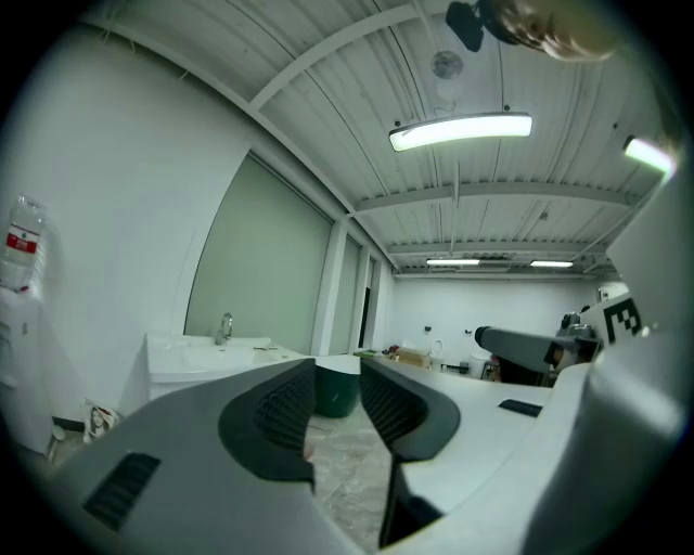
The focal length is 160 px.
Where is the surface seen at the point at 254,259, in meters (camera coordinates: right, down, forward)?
(-0.831, -0.171, 1.407)

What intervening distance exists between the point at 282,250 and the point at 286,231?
8.98 inches

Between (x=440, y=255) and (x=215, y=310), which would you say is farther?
(x=440, y=255)

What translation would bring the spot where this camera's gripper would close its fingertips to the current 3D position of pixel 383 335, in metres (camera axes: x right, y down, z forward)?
(1.034, 1.475, 4.038)

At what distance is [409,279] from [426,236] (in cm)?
197.6

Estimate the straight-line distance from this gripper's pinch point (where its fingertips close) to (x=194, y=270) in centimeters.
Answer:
126.7

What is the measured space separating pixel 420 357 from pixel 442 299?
2.480 metres

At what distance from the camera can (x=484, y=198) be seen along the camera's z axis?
1.500 meters

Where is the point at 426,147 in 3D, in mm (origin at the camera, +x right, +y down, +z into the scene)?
(837, -1320, 1297)

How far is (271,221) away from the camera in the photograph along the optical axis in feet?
5.062

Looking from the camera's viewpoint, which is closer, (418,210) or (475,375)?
(418,210)

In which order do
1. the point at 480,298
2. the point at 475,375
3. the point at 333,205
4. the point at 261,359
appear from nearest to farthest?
the point at 261,359
the point at 333,205
the point at 475,375
the point at 480,298

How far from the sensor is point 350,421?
1399 mm

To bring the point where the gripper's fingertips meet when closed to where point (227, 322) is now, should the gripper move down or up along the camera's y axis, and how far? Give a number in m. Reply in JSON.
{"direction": "down", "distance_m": 0.312}

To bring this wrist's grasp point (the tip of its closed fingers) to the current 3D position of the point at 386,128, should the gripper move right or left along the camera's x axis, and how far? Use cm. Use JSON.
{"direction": "right", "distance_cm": 39.2}

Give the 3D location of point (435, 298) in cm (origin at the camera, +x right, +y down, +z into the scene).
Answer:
(258.3, 58.6, 426.9)

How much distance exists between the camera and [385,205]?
6.921 ft

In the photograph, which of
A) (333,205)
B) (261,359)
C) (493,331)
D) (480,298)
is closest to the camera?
(493,331)

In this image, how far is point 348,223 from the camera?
2.520 metres

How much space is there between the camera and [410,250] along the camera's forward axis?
3416mm

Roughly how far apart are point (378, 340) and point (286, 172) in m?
3.838

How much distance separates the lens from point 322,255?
2.273 m

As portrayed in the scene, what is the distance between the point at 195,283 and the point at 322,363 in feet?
5.388

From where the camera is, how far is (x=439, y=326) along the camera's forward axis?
13.216ft

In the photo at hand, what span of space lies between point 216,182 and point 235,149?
0.373 metres

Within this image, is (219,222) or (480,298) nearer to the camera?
(219,222)

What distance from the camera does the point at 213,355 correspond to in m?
0.864
